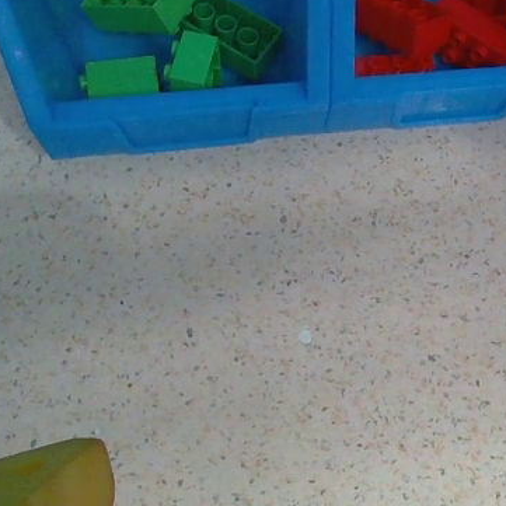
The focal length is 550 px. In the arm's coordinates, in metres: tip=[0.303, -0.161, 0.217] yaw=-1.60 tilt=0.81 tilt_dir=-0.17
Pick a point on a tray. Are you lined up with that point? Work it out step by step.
Tray: at (432, 91)
Going straight down, the gripper lands at: (275, 460)
Gap right in the picture ≈ 0.076 m
Gap up in the picture ≈ 0.190 m
Picture right, in the arm's axes = (cos(yaw), sin(yaw)) = (cos(-1.60), sin(-1.60)) = (-0.029, -1.000)
Picture up, in the arm's axes = (-sin(yaw), cos(yaw)) = (1.000, -0.029)
Move = gap right * picture right + gap up * picture up = 0.076 * (-0.029, -1.000) + 0.190 * (1.000, -0.029) = (0.188, -0.082) m
Goal = tip + move = (0.303, -0.161) + (0.188, -0.082) = (0.491, -0.243) m
Length of the move = sqrt(0.188^2 + (-0.082)^2) = 0.205 m
Lined up (within 0.02 m)? 0.205 >= 0.02, so no
